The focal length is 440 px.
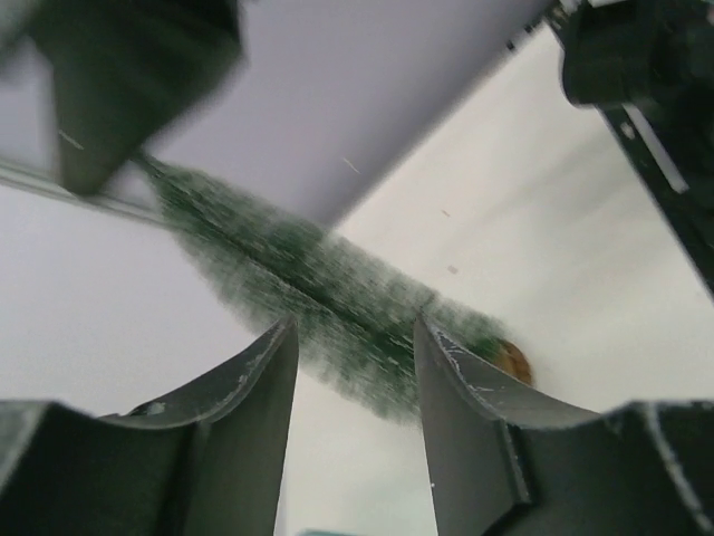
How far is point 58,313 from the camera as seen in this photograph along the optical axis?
0.710 m

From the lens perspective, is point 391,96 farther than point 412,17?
Yes

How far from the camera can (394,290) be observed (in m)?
0.335

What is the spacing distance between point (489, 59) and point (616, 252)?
16.04 inches

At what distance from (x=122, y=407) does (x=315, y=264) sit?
58.0 cm

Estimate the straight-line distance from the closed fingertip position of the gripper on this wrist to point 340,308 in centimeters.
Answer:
17.3

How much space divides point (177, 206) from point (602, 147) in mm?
404

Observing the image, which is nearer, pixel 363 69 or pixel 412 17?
pixel 412 17

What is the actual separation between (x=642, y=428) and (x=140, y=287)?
889mm

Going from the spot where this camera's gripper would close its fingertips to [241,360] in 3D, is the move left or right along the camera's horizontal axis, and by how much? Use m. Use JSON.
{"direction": "left", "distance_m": 0.027}

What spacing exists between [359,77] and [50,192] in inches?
23.47

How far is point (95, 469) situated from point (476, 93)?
0.660 metres

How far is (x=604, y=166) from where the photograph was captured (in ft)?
1.413

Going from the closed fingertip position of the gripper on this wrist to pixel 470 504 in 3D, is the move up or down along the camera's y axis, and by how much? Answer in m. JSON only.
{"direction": "down", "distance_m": 0.024}

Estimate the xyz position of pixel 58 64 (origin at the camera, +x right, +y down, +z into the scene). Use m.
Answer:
(-0.098, -0.067, 0.139)

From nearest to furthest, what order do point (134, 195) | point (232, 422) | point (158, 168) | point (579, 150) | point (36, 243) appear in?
point (232, 422) → point (158, 168) → point (579, 150) → point (36, 243) → point (134, 195)

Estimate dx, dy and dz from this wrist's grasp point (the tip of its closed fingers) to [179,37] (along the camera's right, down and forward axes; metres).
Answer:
(-0.062, -0.099, 0.001)

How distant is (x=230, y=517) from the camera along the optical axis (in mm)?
75

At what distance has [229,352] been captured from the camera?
0.853m

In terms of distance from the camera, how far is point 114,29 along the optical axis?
145 millimetres

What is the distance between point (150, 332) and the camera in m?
0.782

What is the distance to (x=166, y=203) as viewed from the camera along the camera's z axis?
0.298 meters

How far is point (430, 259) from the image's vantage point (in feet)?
1.979

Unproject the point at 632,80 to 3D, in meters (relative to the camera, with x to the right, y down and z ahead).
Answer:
(0.186, -0.130, 0.295)

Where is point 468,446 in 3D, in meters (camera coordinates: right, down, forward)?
(0.019, 0.031, 0.078)

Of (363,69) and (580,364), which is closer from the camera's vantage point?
(580,364)

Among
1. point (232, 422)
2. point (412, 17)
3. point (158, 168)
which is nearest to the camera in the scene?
point (232, 422)
